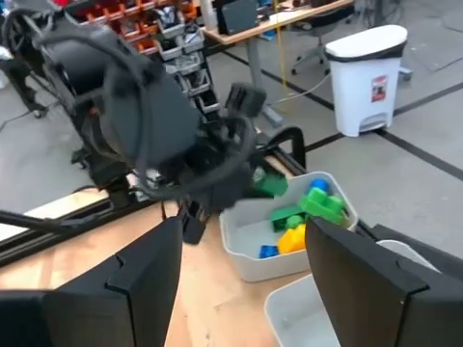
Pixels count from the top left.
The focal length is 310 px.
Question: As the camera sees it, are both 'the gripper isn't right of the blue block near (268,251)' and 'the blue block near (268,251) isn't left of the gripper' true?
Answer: yes

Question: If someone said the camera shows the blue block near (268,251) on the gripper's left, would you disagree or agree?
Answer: disagree

